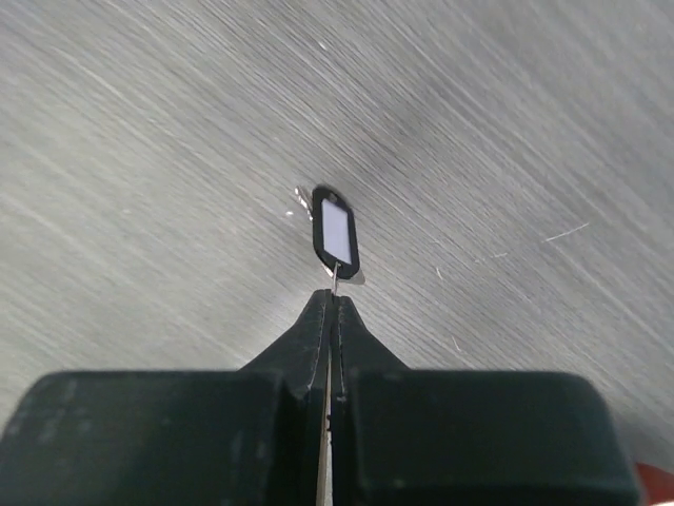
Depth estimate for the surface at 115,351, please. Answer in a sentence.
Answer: In this image, the depth of the surface at 115,351 is roughly 24.9 centimeters.
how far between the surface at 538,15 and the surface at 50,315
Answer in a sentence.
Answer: The surface at 50,315 lies at a distance from the surface at 538,15 of about 32.7 centimeters.
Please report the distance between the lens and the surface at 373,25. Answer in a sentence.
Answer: From the lens, the surface at 373,25 is about 22.0 centimeters away.
